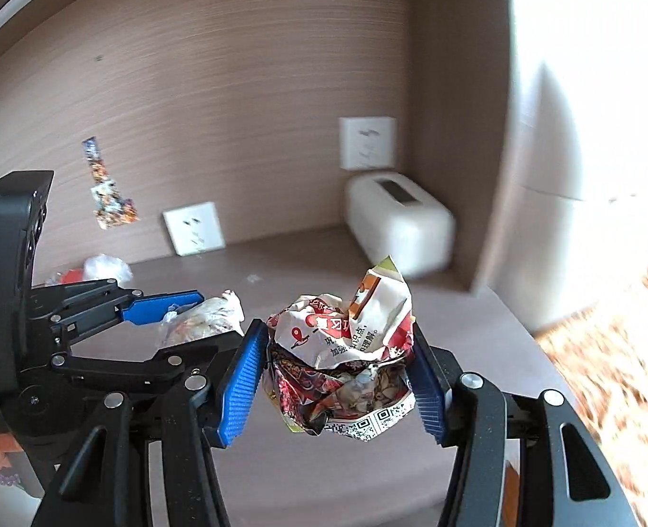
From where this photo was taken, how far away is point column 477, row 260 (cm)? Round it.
34 centimeters
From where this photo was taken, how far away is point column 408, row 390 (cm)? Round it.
10 centimeters
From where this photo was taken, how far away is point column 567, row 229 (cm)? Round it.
42 centimeters
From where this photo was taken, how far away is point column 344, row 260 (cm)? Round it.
44 centimeters
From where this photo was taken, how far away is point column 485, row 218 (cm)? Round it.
30 centimeters
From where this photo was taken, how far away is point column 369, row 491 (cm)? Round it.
18 centimeters
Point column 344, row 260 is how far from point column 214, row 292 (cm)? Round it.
20 centimeters
